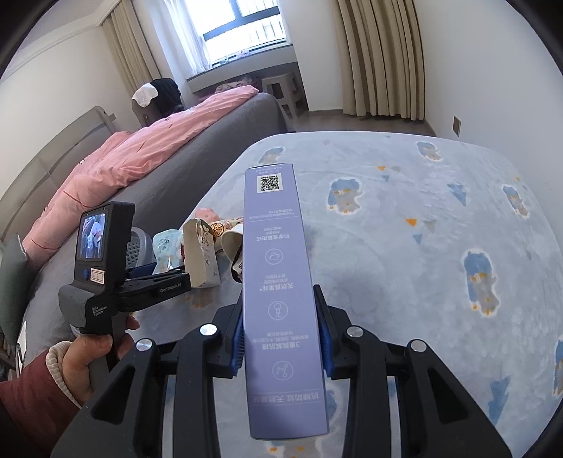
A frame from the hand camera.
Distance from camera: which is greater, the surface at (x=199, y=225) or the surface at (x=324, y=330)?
The surface at (x=199, y=225).
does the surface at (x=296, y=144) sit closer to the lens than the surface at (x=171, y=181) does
Yes.
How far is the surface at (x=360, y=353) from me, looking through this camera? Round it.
0.06 metres.
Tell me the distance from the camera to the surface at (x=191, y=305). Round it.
0.24 metres.
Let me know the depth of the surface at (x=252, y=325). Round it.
0.09 metres.
